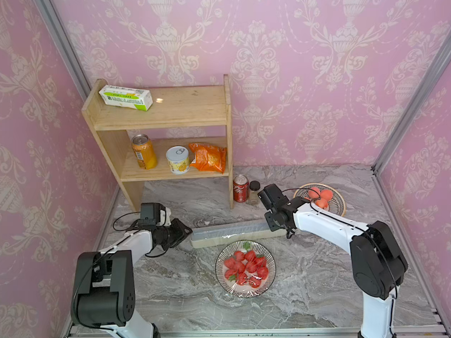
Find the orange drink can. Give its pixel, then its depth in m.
(145, 150), 0.855 m
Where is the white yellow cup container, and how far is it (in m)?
(178, 158), 0.880 m
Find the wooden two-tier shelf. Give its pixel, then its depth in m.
(110, 124), 0.745 m
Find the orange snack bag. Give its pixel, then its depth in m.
(207, 158), 0.898 m
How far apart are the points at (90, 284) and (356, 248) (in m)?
0.494
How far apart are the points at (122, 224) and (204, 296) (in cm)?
44.2
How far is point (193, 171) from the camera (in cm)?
91.9
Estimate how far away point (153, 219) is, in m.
0.764
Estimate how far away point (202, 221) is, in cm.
105.2
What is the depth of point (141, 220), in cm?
76.3
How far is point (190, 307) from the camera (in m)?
0.849
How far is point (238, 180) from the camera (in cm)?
103.7
